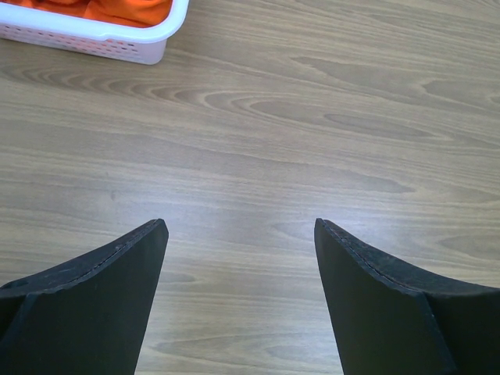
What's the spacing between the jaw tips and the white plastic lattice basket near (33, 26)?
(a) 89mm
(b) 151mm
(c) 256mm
c
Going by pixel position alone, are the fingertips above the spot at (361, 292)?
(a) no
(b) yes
b
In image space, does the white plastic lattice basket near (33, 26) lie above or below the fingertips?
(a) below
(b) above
b
